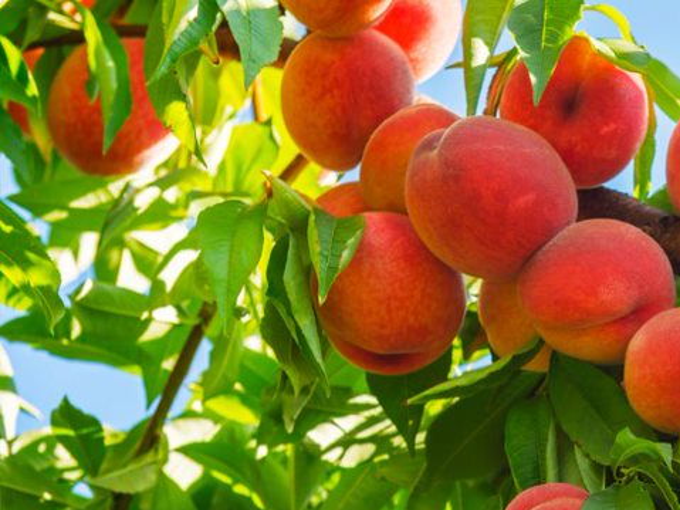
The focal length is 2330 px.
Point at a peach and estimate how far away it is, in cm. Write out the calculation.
Position in the image: (489, 195)
Edges: (408, 181), (577, 212)
Span in the image = √((577 − 408)² + (212 − 181)²) = 172 px
True span ≈ 7.9 cm
Depth = focal length × true span / span in the image = 2330 × 7.9 / 172 = 107.0 cm
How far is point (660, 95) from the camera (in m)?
1.195
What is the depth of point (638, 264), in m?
1.052
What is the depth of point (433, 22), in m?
1.248
